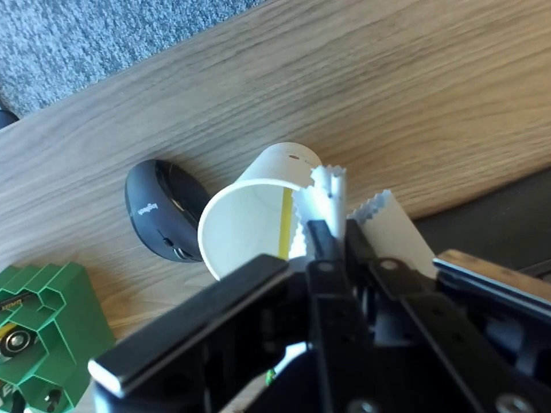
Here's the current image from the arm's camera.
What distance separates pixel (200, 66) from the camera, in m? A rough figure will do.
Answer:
about 0.32 metres
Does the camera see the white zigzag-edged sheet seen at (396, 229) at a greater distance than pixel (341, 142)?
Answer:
no
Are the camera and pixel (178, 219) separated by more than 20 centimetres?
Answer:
yes
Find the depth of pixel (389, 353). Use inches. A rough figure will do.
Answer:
about 4 inches
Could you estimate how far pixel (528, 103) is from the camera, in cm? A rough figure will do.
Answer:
about 30 centimetres
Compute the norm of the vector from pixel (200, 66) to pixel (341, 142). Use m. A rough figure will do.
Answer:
about 0.12 metres
